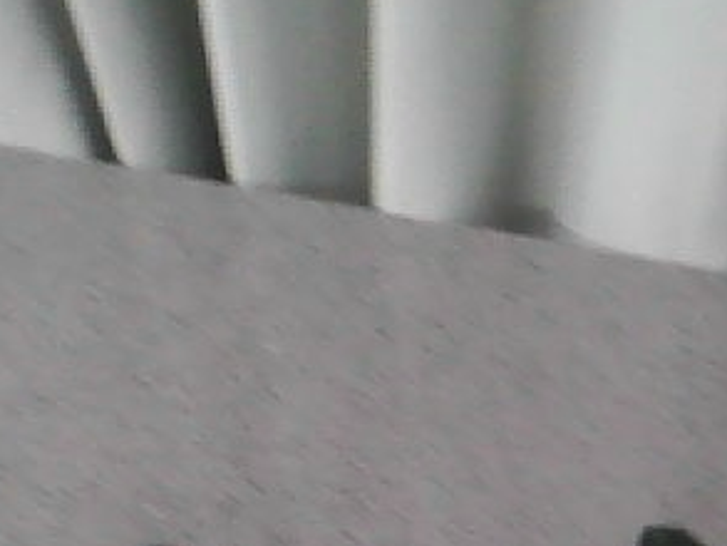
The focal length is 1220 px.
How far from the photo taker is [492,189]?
60.1 centimetres

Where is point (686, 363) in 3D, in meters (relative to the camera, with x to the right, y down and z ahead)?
(0.138, 0.039, 0.518)

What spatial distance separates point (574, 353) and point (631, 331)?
0.029m

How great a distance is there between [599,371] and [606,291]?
0.048 meters

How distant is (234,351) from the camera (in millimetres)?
544

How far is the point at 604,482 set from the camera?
477 mm

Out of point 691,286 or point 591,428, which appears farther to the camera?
point 691,286

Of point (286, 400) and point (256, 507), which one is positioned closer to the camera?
point (256, 507)

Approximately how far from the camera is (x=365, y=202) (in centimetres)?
65.4

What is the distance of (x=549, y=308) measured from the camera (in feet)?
1.796

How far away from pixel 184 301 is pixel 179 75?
0.128 metres

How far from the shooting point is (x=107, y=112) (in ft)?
2.097

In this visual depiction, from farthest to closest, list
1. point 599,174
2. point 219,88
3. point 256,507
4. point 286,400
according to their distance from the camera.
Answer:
point 219,88, point 599,174, point 286,400, point 256,507

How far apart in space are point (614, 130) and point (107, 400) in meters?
0.253

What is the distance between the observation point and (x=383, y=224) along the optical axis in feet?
1.960

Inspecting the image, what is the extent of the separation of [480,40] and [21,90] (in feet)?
0.813

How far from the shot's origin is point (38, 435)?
519 mm

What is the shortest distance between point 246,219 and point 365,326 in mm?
98

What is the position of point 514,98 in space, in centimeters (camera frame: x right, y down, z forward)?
(7.1, -8.2, 57.0)

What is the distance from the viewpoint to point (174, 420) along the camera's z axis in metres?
0.519

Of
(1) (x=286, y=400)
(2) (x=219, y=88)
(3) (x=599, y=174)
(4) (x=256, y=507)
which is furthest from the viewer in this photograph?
(2) (x=219, y=88)

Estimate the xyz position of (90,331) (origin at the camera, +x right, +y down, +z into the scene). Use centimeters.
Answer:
(-12.4, 2.7, 56.0)
